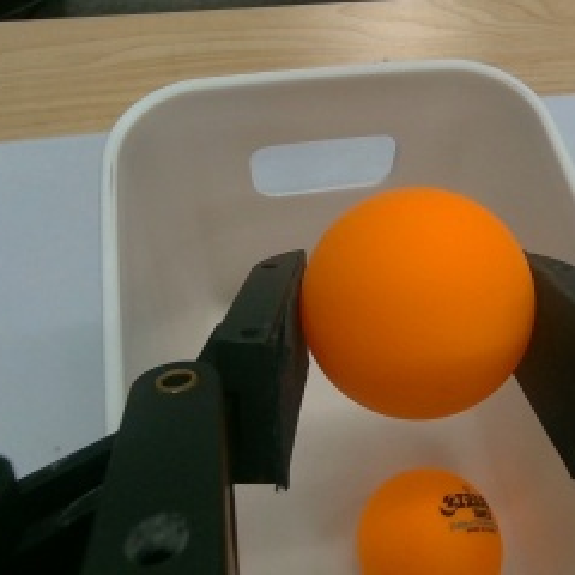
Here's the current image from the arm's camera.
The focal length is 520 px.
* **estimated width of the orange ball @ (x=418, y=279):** 1.6 inches
